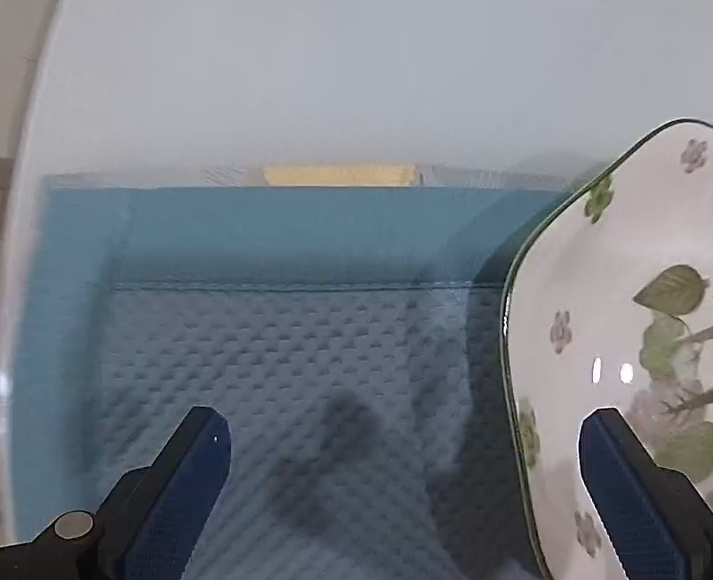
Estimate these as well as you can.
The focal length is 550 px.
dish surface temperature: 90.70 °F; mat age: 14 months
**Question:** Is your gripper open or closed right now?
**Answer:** My gripper is open.

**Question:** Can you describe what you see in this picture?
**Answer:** A white dish with a green rim and a leaf and flower pattern is on the right, beside a textured blue mat on a pale surface, with my two gripper fingers at the bottom.

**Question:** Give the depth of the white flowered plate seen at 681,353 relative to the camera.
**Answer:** 17 centimeters

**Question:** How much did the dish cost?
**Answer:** I can't tell what it cost from a photo.

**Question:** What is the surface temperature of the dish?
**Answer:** 90.70 °F

